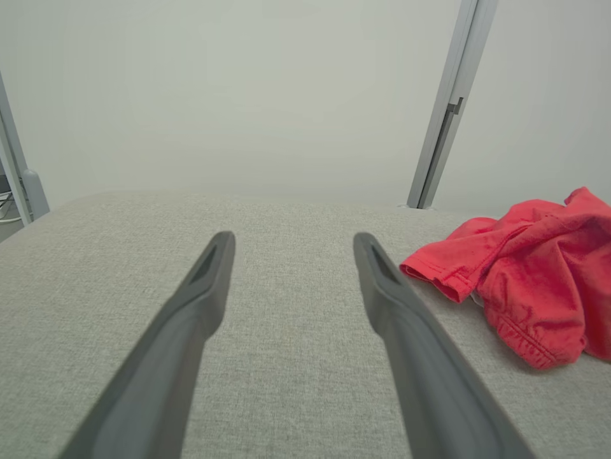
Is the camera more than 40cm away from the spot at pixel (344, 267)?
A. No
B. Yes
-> A.
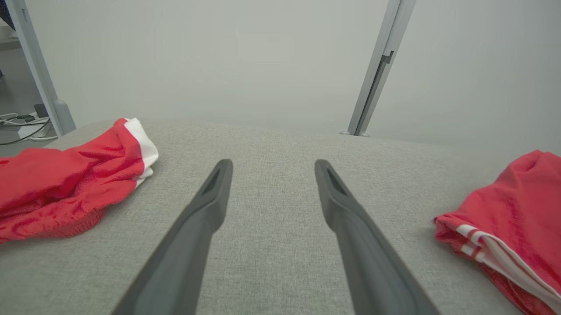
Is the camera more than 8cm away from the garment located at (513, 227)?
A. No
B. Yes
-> B.
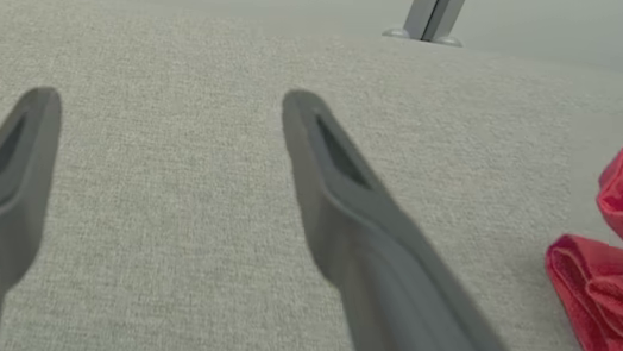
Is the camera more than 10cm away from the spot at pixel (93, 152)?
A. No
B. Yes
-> B.
